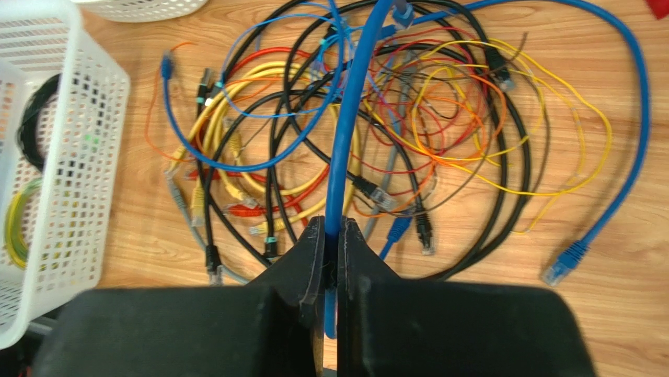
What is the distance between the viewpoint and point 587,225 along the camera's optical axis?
11.07 inches

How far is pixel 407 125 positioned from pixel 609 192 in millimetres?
179

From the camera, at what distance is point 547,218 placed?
11.41 inches

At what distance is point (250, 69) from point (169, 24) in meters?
0.145

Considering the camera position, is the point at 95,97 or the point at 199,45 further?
the point at 199,45

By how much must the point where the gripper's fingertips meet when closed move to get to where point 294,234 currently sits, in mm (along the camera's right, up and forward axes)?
(-34, -28, 176)

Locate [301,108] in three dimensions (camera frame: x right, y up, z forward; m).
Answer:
(-0.029, 0.081, 0.346)

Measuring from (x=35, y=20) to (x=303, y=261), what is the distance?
0.476 m

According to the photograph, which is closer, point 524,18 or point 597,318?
point 597,318

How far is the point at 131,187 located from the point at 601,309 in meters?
0.501

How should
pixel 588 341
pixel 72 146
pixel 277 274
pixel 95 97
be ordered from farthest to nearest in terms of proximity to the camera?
pixel 95 97, pixel 72 146, pixel 588 341, pixel 277 274

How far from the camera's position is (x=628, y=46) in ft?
0.949

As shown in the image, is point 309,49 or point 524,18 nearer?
point 524,18

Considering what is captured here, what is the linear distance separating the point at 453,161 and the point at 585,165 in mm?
108

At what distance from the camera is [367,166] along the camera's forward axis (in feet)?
1.112

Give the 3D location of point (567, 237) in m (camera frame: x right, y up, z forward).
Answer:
(0.202, -0.043, 0.284)

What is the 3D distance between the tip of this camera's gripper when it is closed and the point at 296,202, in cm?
20.0

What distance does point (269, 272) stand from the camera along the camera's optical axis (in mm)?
87

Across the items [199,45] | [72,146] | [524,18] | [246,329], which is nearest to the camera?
[246,329]

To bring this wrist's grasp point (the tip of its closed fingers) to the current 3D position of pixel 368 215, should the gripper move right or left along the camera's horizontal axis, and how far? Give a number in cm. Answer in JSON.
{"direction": "right", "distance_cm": 3.8}

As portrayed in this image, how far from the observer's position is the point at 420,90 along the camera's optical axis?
1.089ft

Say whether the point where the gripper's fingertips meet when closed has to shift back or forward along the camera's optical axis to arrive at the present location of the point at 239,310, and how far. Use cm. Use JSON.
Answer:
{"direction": "back", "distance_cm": 11.7}

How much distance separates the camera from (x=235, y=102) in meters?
0.390

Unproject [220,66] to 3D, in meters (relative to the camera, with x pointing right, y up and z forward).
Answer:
(-0.132, 0.145, 0.404)

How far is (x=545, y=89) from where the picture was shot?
0.303 m

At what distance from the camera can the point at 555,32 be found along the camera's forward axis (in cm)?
30.6

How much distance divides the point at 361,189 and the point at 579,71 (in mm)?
220
